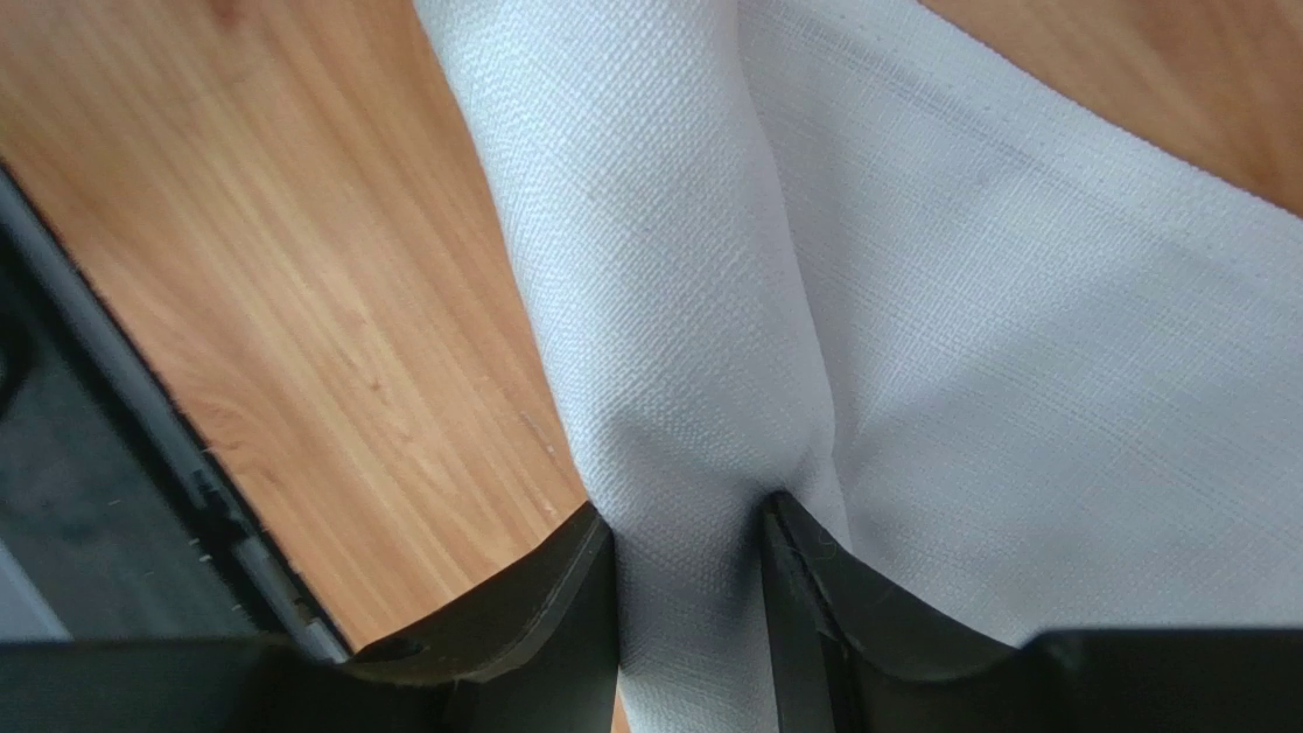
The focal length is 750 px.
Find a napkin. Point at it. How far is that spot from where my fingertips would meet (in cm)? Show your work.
Where the fingertips would meet: at (696, 504), depth ≈ 14.9 cm
Napkin: at (1014, 351), depth ≈ 13.1 cm
Ahead = object depth - fingertip depth = 13.1 - 14.9 = -1.8 cm
Right of the fingertips ≈ 5.6 cm
Down from the fingertips ≈ -2.9 cm
Distance = √(ahead² + right² + down²) = √((-1.8)² + 5.6² + (-2.9)²) = 6.6 cm
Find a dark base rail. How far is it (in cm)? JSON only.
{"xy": [69, 439], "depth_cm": 27.3}
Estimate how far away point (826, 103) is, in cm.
13.1
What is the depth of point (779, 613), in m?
0.105
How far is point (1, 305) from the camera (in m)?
0.261
